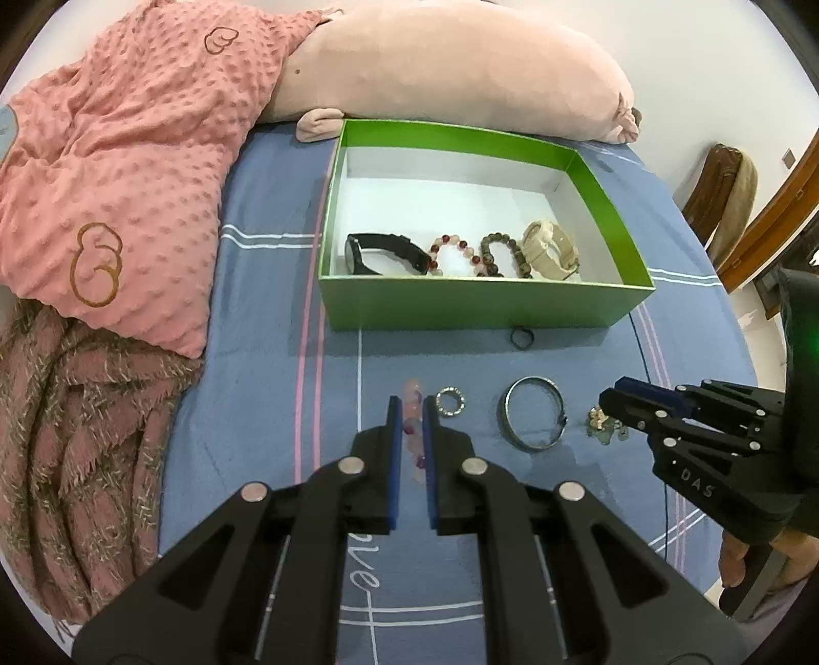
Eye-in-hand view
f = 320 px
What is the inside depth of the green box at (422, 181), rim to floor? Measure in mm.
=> 70 millimeters.
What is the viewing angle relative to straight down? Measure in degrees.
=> 26°.
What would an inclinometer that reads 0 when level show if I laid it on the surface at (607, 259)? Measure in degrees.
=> 82°.
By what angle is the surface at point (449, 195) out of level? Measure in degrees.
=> 0°.
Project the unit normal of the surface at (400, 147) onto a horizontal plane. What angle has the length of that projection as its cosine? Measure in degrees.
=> 4°.
